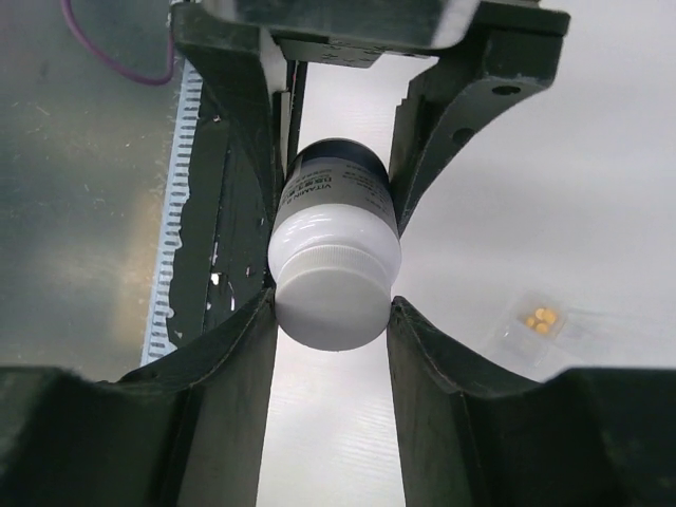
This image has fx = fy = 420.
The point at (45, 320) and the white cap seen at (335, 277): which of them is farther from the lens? the point at (45, 320)
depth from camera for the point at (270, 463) 0.406 m
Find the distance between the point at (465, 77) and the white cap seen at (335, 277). 0.069 m
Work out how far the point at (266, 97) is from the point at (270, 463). 0.379 m
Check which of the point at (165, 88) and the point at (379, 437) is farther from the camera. the point at (165, 88)
